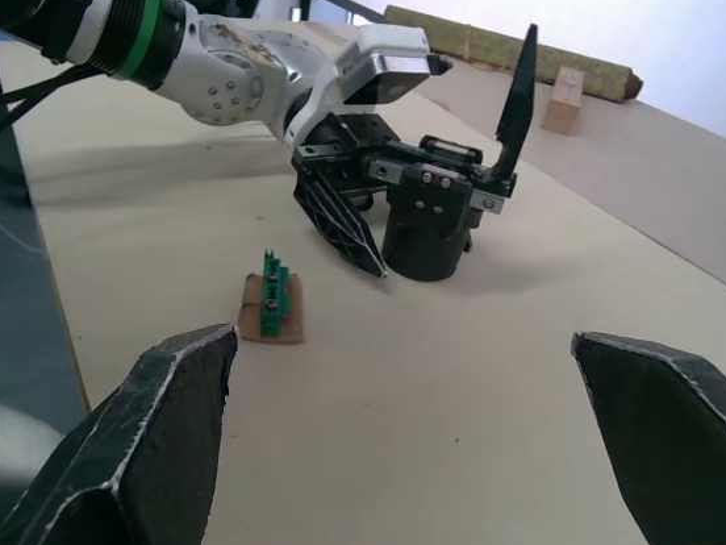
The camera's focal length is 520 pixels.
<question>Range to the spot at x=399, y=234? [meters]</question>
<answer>0.284 meters</answer>
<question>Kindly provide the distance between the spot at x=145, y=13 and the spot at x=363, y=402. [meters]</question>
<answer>0.242 meters</answer>
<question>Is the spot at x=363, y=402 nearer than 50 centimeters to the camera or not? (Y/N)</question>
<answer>Y</answer>
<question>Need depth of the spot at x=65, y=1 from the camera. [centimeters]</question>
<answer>27.0 centimeters</answer>
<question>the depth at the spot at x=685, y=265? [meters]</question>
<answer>0.355 meters</answer>
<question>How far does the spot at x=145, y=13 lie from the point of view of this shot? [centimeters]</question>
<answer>29.0 centimeters</answer>
